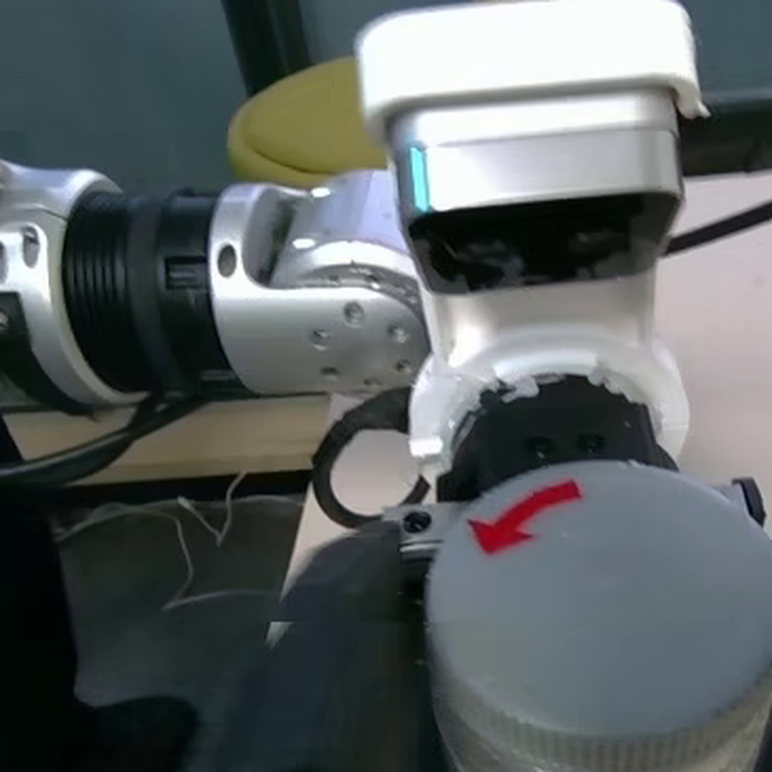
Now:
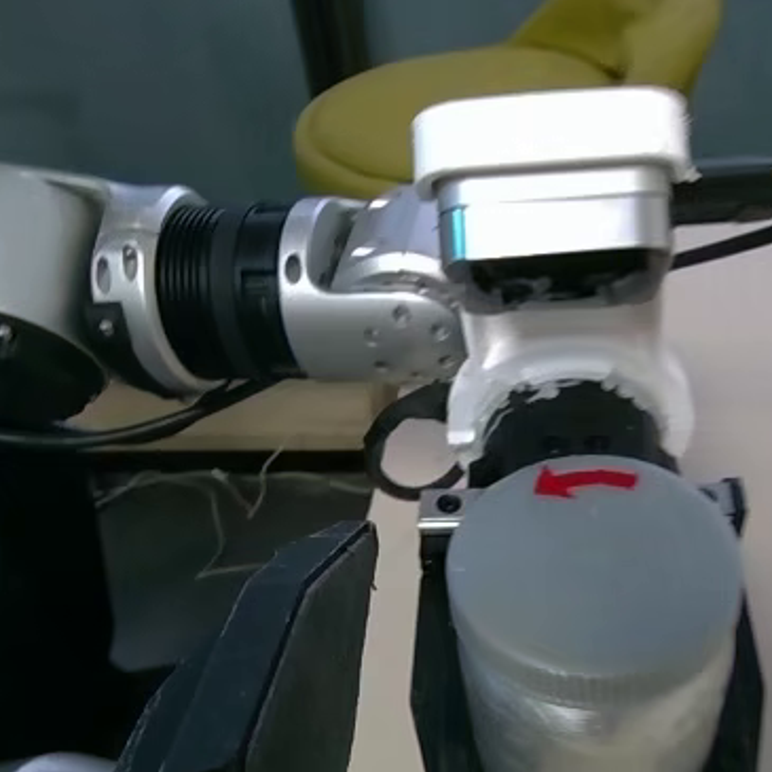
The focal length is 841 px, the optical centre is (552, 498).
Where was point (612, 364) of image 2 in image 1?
[598, 356]
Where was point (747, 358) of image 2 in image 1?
[730, 352]
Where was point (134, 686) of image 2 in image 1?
[97, 721]
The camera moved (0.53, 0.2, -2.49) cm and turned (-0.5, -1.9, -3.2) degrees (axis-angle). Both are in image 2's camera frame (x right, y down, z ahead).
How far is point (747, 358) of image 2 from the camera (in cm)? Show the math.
Same point in image 1: (730, 352)
Lens distortion: small
Without the rotation = (730, 352) rotated by (0.5, 1.9, 3.2) degrees = (768, 354)
Parallax in x = 768 - 747 = 21 px
Pixels from centre = 768 - 552 = 216 px
Depth = (focal length × move right - pixels from centre × move ahead) / parallax = (841 × 0.53 - 216 × (-2.49)) / 21 = (445.73 - (-537.84)) / 21 = 983.57 / 21 = 46.8 cm
